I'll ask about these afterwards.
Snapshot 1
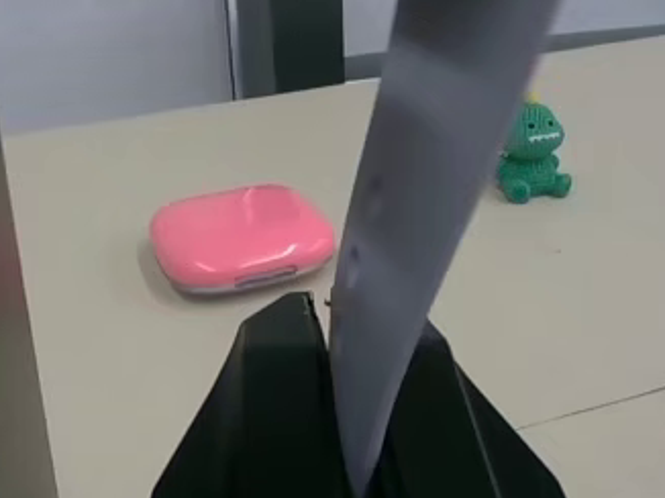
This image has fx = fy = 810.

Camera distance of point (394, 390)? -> 6.3 cm.
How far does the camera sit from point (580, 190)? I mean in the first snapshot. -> 44.6 cm.
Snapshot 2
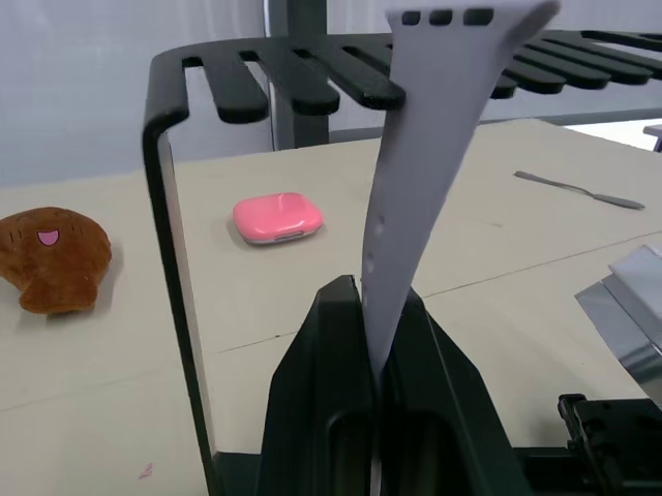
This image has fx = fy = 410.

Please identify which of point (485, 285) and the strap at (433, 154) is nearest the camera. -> The strap at (433, 154).
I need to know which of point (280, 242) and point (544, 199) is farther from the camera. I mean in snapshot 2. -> Point (544, 199).
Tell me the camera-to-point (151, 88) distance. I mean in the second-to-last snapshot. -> 82.5 cm.
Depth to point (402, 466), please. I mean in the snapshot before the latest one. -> 6.3 cm.
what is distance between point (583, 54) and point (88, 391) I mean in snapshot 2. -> 27.3 cm.
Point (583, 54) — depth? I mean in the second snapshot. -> 8.1 cm.
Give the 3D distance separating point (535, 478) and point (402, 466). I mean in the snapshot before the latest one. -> 1.1 cm.
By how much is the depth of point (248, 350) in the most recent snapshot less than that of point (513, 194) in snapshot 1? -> 16.8 cm.
